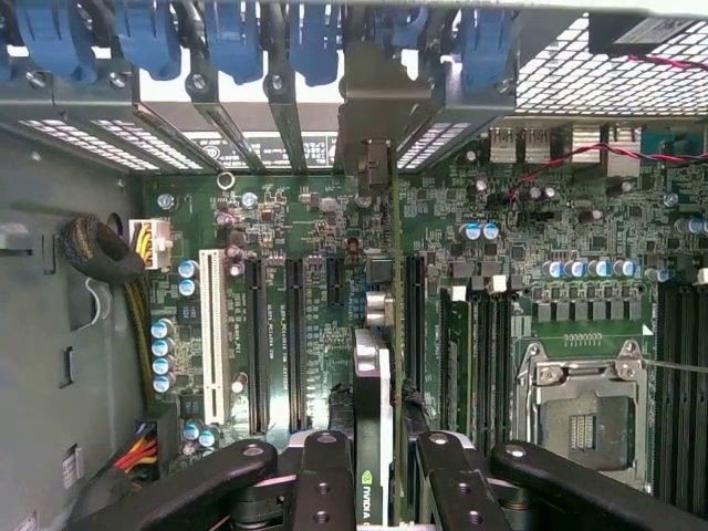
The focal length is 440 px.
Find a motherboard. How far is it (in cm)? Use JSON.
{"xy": [534, 288], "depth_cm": 23.5}
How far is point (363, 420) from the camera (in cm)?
13.2
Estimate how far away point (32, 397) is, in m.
0.14
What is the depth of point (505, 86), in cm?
11.7
